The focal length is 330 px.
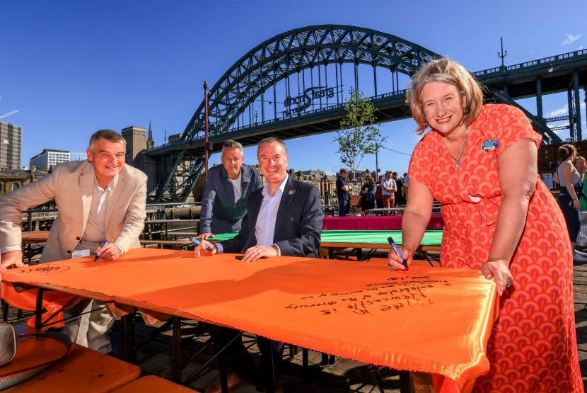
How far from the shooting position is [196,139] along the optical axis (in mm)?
42594

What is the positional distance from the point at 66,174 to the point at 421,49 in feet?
125

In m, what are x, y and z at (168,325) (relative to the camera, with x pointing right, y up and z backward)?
(-0.78, -0.81, -2.05)

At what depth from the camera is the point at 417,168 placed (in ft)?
5.57

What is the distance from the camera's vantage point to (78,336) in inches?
93.4

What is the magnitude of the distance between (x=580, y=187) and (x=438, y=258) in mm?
3118

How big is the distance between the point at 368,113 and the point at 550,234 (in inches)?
835

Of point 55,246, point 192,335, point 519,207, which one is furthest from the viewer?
point 192,335

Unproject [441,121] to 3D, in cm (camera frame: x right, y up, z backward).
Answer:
(67, 34, -147)

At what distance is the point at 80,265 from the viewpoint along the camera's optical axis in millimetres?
1973

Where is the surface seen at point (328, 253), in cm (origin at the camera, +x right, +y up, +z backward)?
(41, -68, -386)

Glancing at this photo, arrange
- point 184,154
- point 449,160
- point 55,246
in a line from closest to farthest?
point 449,160
point 55,246
point 184,154

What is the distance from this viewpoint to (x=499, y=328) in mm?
1382

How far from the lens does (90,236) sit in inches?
101

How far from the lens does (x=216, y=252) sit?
233 cm

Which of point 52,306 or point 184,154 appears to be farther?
point 184,154

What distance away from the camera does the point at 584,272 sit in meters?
4.96

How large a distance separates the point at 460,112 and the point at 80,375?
5.87ft

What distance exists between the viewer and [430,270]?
1.47 m

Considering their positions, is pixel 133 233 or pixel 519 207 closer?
pixel 519 207

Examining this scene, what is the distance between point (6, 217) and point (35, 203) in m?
0.20

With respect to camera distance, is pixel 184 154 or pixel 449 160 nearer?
pixel 449 160

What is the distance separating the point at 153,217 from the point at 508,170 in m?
13.7
